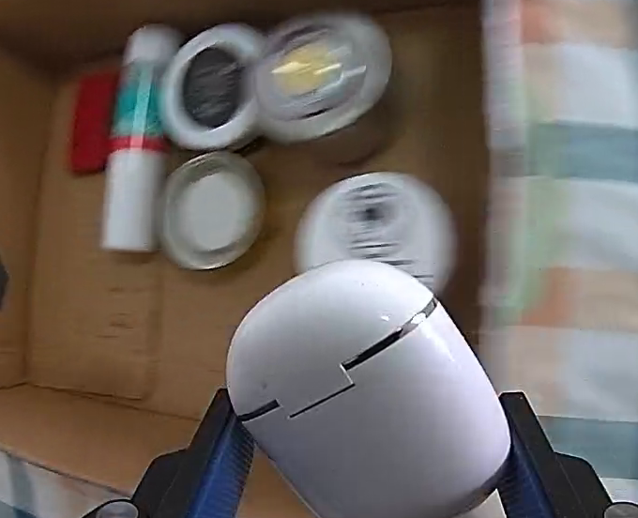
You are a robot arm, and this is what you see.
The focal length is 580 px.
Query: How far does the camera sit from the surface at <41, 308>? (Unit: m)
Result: 0.384 m
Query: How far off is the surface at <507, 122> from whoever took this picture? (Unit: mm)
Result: 275 mm
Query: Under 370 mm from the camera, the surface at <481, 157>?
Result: Yes
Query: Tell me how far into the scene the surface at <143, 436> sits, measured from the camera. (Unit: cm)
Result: 29.1 cm
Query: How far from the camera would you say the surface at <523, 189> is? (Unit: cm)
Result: 27.2 cm
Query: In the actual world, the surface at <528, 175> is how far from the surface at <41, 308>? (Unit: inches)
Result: 13.2 in
